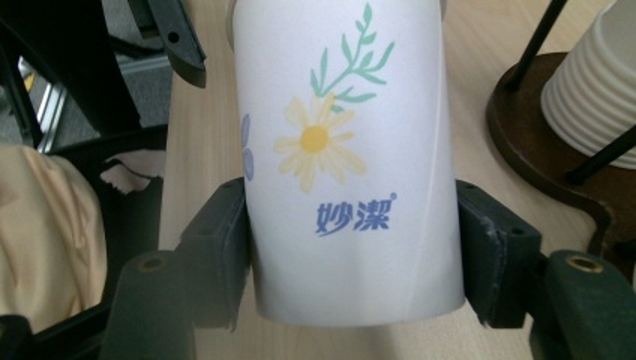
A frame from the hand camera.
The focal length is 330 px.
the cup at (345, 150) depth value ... 5.9 cm
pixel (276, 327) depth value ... 15.0 cm
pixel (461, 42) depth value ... 23.1 cm
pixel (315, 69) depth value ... 6.0 cm
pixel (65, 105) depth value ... 123.8 cm
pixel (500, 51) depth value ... 22.4 cm
